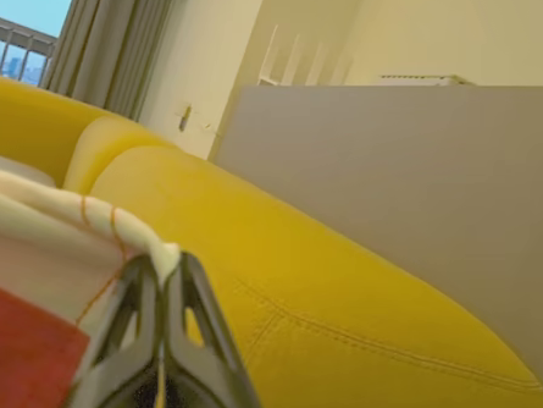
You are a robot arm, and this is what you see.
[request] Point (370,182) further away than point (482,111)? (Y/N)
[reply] Y
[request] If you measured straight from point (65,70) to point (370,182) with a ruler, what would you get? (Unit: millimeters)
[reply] 2872 mm
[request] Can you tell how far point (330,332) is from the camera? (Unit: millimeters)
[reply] 402 mm
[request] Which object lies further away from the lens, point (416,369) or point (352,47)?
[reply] Point (352,47)
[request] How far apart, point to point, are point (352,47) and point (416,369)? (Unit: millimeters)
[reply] 1447 mm
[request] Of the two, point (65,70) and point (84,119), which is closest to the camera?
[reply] Point (84,119)
